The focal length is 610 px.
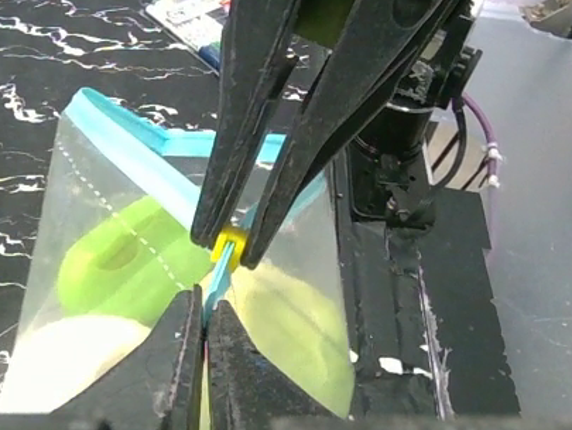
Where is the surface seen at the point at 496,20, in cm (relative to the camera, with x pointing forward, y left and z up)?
(77.0, -24.8, 23.2)

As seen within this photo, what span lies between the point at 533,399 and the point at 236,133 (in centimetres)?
36.3

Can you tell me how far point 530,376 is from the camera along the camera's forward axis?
1.465 ft

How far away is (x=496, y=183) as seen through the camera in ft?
1.880

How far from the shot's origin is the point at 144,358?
10.1 centimetres

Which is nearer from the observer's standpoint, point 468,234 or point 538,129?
point 468,234

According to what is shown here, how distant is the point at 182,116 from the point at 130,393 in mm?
505

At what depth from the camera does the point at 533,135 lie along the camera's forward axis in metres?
0.633

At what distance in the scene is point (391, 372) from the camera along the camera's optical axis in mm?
431

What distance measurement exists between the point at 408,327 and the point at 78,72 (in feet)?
1.287

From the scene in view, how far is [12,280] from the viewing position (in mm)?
423

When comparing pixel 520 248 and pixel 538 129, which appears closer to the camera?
pixel 520 248

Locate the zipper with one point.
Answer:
[140, 164]

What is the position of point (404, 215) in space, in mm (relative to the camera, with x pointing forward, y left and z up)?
(494, -91, -1)

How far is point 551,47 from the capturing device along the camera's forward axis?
747mm

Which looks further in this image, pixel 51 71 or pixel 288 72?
pixel 51 71

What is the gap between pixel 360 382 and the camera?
42.1 cm

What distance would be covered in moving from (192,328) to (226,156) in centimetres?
5.2
